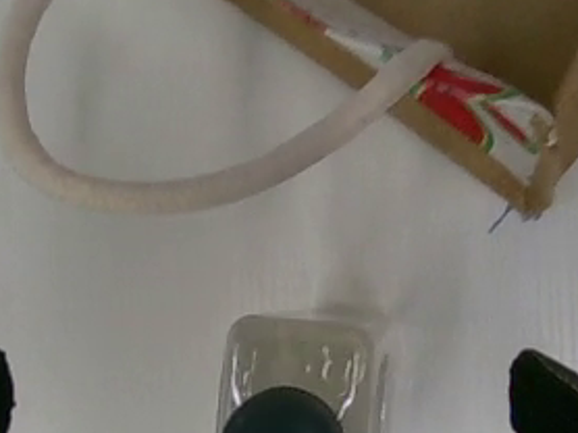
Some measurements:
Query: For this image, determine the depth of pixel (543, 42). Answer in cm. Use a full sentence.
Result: From the viewpoint of this photo, pixel (543, 42) is 39.7 cm away.
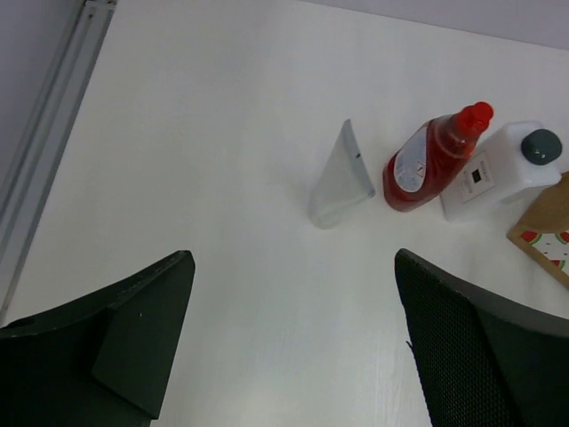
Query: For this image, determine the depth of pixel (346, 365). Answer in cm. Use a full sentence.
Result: From the viewpoint of this photo, pixel (346, 365) is 44.4 cm away.
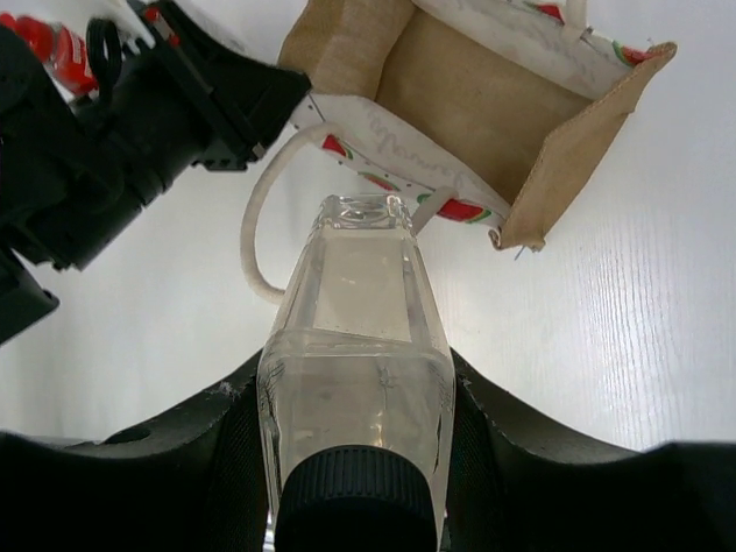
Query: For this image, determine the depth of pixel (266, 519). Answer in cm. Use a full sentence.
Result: From the viewpoint of this photo, pixel (266, 519) is 10.4 cm away.
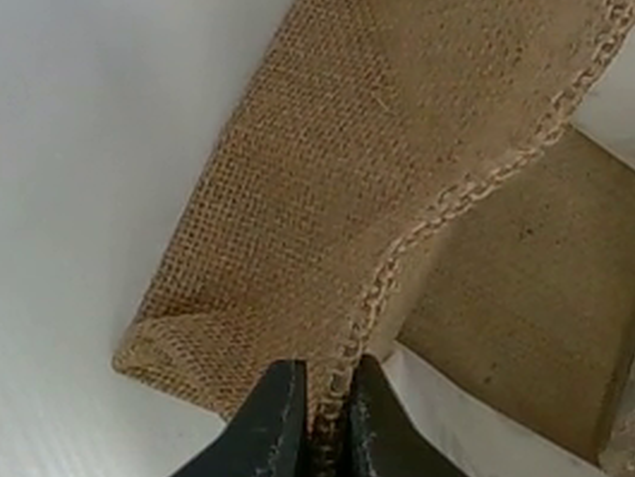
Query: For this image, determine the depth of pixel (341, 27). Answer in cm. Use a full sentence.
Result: From the viewpoint of this photo, pixel (341, 27) is 24.2 cm away.
